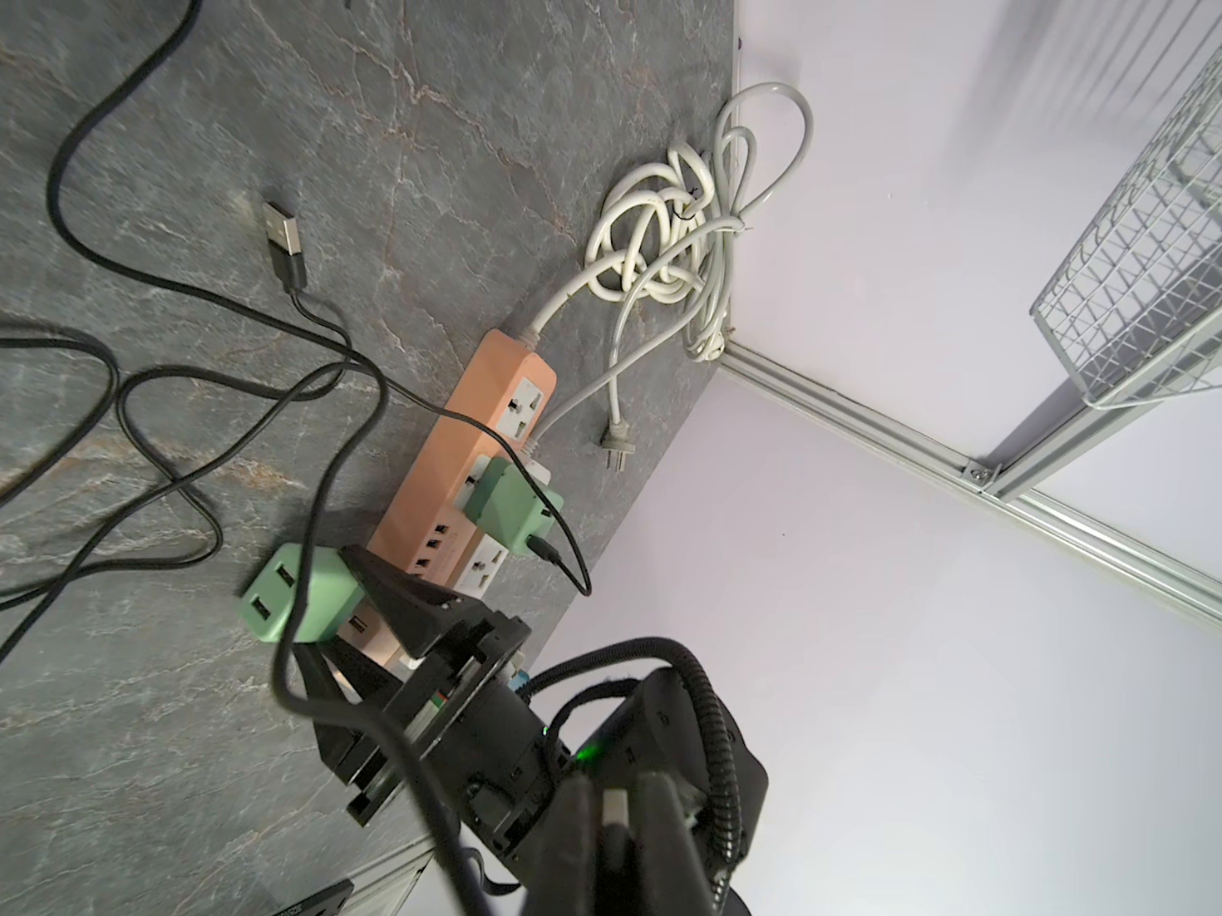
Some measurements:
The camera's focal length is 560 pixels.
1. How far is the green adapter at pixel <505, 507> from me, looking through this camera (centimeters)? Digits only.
33.0
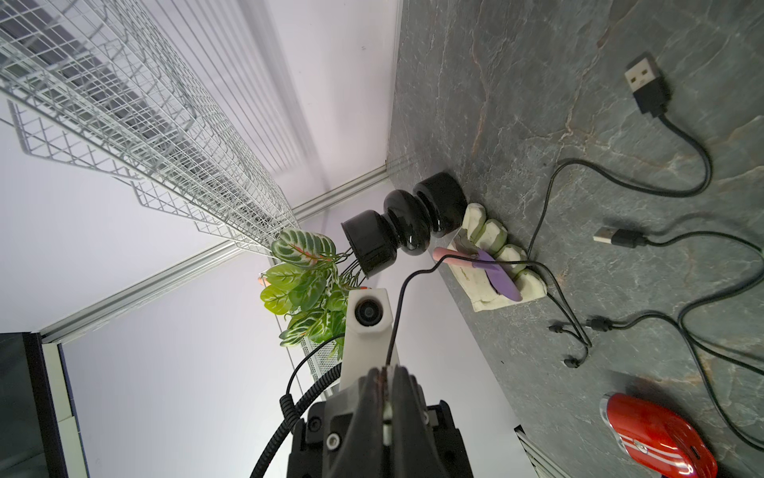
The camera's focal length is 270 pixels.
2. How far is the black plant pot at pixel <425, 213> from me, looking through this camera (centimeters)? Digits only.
40.2
